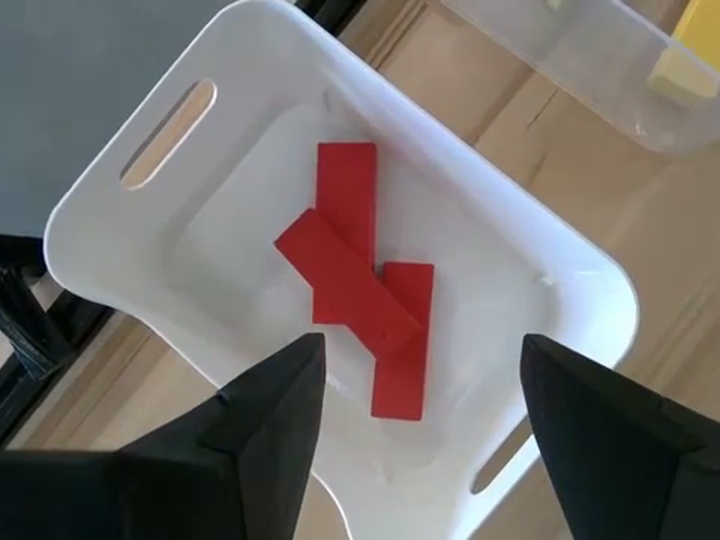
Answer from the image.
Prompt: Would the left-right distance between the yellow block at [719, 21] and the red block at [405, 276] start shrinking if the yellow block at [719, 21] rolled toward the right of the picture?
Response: no

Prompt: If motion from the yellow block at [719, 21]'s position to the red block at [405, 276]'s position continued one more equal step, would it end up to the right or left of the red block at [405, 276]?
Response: left

